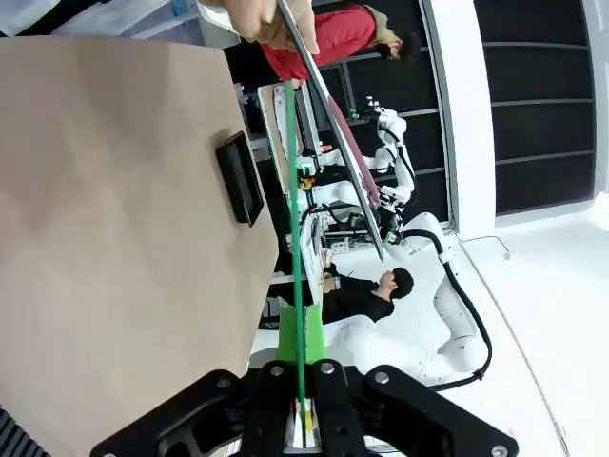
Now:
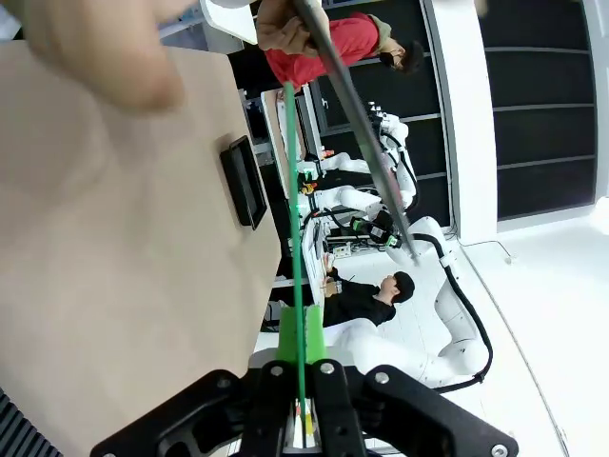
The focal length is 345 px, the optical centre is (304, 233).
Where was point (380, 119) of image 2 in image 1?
[378, 114]
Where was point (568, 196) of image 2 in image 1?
[567, 191]
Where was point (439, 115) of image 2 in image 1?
[437, 110]
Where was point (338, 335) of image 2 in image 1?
[336, 332]
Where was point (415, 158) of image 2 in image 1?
[413, 153]
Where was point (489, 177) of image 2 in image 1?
[487, 172]
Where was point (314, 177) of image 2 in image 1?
[312, 172]
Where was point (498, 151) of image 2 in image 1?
[496, 146]
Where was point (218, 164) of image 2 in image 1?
[214, 160]
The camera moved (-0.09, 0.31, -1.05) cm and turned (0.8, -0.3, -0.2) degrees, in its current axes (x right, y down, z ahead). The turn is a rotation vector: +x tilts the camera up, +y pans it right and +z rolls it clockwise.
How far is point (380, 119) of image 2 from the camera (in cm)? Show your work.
Same point in image 1: (378, 114)
Lens distortion: too large to triangulate
Depth by eye ~ 201.8 cm
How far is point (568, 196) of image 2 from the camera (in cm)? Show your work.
Same point in image 1: (567, 191)
Lens distortion: too large to triangulate
Depth by eye ~ 436.7 cm
